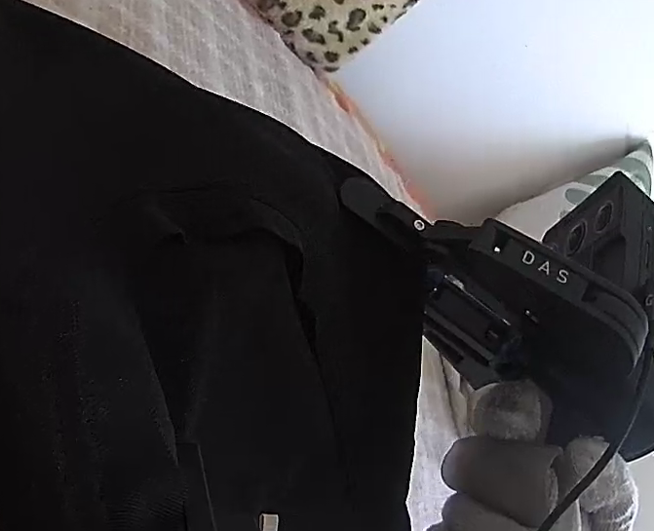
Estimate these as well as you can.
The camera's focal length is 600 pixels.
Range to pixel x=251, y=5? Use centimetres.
42.0 cm

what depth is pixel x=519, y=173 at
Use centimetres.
86.8 cm

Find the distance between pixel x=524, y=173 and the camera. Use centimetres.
87.3 cm

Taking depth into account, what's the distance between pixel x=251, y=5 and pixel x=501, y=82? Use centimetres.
39.9 cm

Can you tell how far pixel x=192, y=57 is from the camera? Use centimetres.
28.4 cm

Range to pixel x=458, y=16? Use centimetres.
61.3 cm

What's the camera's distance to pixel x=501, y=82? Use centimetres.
70.8 cm

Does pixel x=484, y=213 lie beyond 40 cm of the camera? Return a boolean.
True

